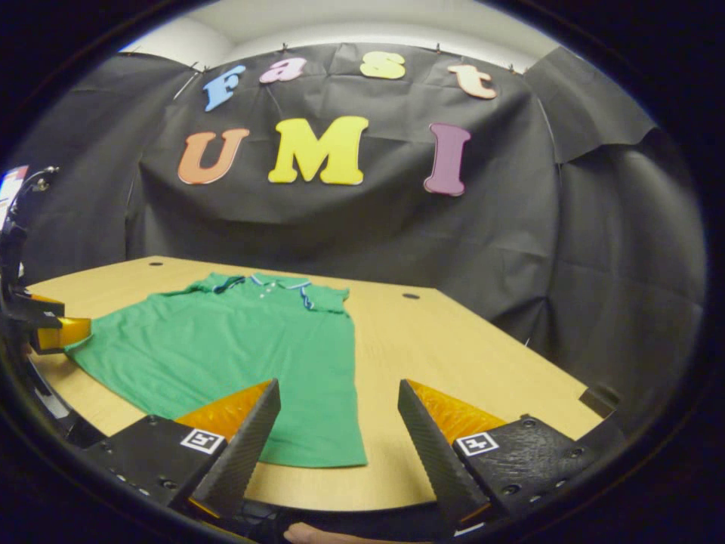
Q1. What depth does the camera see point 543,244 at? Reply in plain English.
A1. About 0.725 m from the camera.

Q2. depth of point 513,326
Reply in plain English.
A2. Point 513,326 sits about 0.747 m away.

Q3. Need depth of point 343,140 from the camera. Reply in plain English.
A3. About 0.724 m from the camera.

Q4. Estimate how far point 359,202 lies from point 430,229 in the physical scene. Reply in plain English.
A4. Roughly 0.259 m.

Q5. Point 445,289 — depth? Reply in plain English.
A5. The camera is 0.811 m from point 445,289.

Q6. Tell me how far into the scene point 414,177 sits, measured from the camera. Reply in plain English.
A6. It's roughly 0.755 m from the lens.

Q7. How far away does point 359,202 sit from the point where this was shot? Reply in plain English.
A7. About 0.766 m from the camera.

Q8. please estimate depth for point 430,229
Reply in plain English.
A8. 0.796 m or so.

